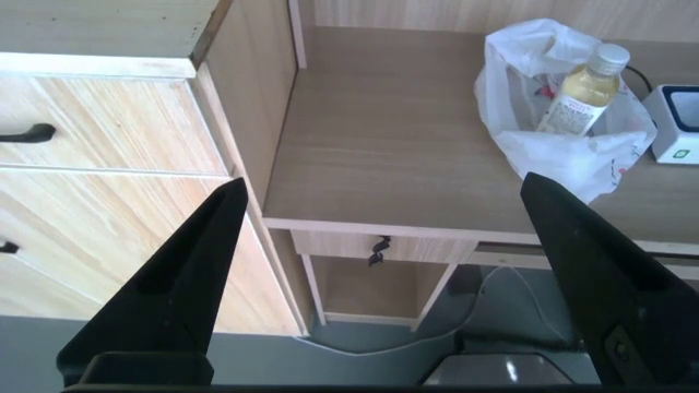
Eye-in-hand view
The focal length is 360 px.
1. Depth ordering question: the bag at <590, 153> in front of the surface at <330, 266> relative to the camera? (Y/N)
Y
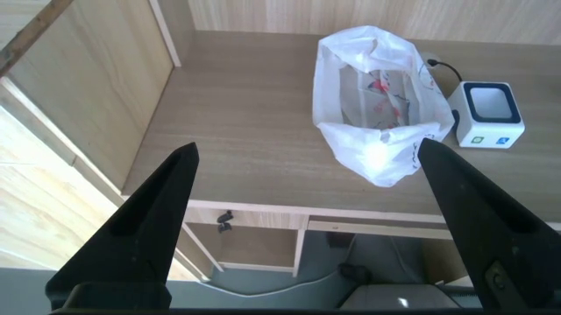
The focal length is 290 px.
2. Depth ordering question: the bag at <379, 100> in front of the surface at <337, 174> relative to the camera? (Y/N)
N
